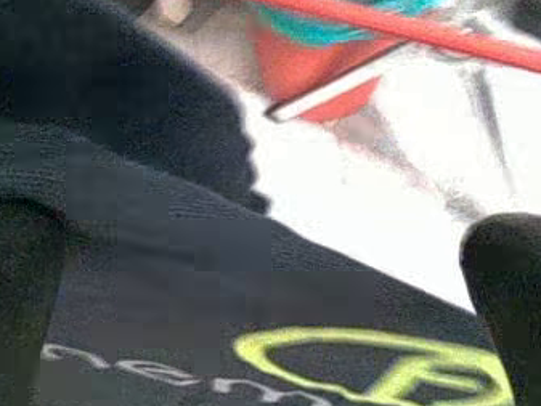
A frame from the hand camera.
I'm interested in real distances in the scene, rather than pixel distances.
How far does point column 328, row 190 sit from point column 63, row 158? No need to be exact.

Approximately 80 cm.

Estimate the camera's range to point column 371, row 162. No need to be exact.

Approximately 90 cm.

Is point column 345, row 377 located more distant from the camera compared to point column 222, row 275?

Yes.

